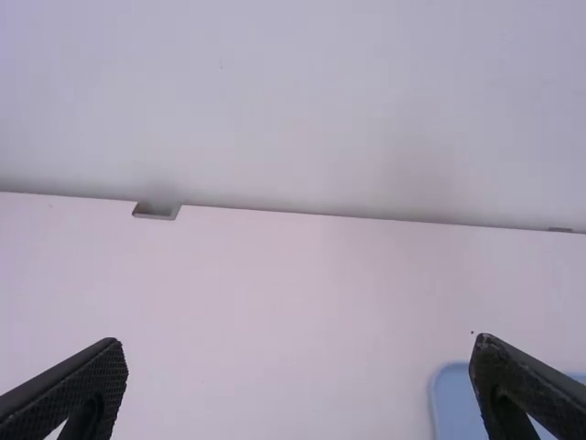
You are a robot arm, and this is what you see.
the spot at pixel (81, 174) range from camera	52.9 cm
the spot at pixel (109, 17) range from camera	36.5 cm
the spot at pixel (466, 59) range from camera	36.2 cm
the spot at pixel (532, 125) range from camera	40.7 cm
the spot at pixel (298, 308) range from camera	41.1 cm
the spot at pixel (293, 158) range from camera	47.2 cm
